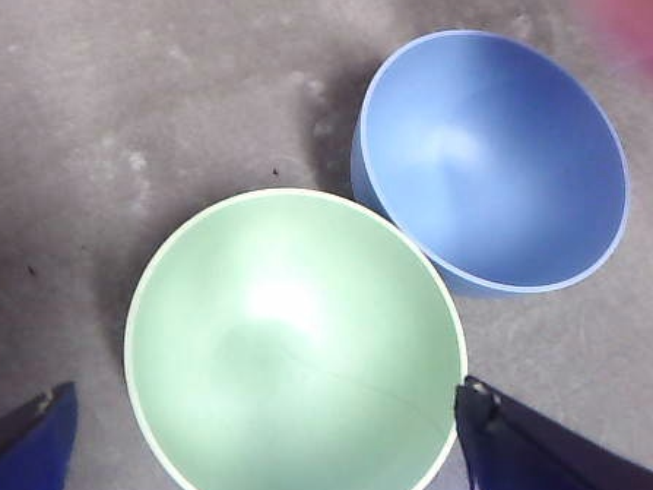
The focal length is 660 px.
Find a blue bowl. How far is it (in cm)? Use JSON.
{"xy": [495, 160], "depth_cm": 40.5}
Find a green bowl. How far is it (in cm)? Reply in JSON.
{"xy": [295, 363], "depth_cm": 35.4}
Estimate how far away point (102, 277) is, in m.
0.35
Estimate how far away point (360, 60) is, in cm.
43.8
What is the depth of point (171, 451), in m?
0.27
